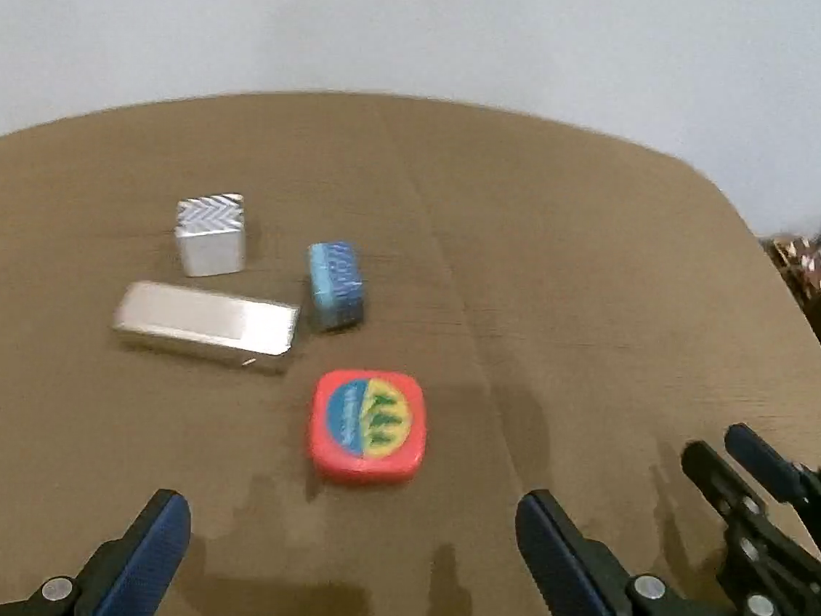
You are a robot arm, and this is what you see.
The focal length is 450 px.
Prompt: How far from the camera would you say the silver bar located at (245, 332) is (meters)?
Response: The camera is 0.20 meters from the silver bar located at (245, 332).

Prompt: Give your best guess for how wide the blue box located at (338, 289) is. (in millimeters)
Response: I'd estimate 24 millimeters.

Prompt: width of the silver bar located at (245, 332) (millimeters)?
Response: Close to 31 millimeters.

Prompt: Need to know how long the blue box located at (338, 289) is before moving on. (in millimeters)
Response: around 43 millimeters

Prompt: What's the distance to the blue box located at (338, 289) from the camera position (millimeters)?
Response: Looks like 203 millimeters.

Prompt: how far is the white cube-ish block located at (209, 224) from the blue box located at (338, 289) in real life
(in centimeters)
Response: Best guess: 8 centimeters.

